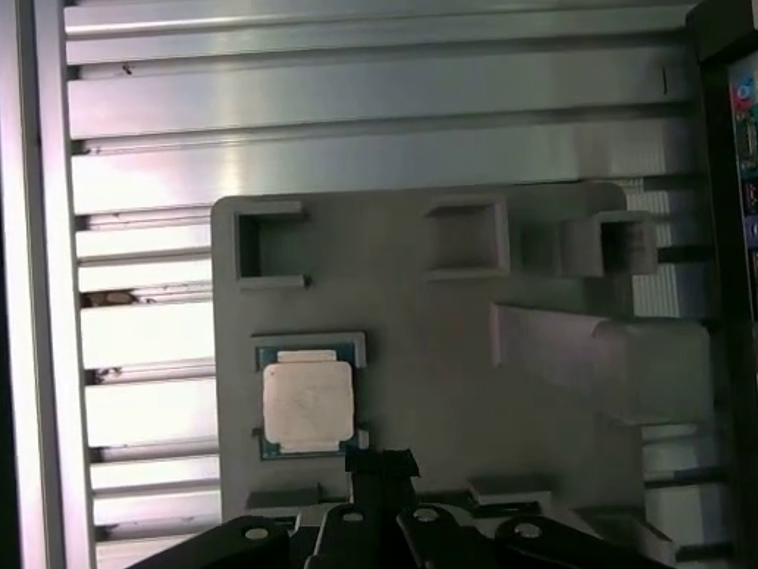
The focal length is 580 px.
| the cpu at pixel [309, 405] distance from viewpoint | 28 centimetres |
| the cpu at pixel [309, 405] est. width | 4 centimetres |
